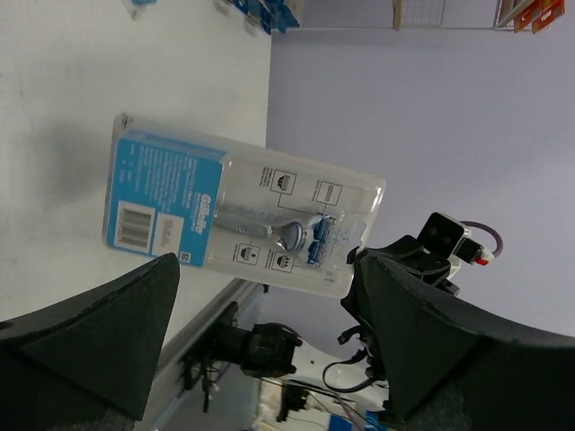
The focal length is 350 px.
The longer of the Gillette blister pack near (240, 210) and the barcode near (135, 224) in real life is the Gillette blister pack.
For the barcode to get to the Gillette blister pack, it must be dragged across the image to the right.
